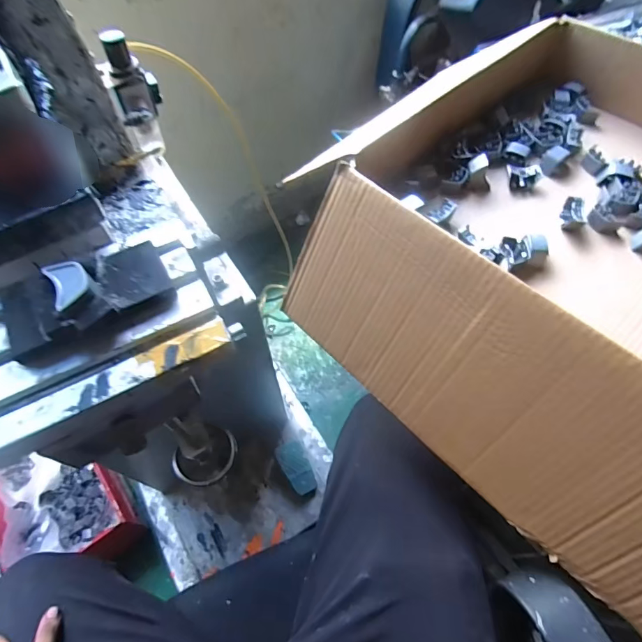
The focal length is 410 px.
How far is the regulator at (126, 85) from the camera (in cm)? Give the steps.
Edges: (109, 29), (160, 155)
True size: about 16.6 cm
Size in pixels = sqrt((160 - 109)^2 + (155 - 29)^2) = 136 px
Distance from the camera = focal length * true size / size in pixels = 410 * 16.6 / 136 = 50.0 cm
